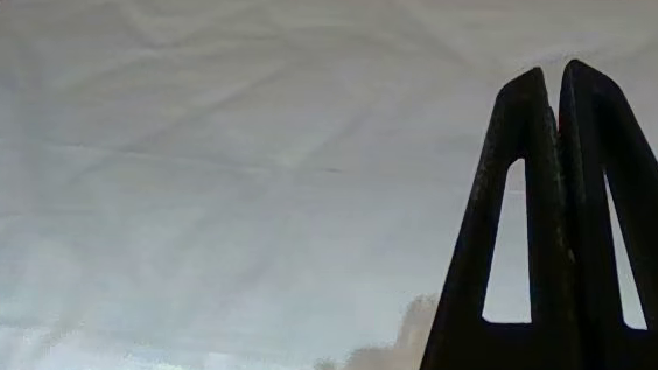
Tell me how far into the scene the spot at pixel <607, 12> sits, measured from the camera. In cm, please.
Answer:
67.0 cm
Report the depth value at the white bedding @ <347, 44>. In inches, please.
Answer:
27.2 in
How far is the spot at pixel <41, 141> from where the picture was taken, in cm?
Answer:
67.3 cm
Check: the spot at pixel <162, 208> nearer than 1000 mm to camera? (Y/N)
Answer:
Y
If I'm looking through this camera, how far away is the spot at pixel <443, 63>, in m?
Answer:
0.655 m
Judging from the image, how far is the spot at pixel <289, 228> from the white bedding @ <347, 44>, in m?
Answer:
0.204 m
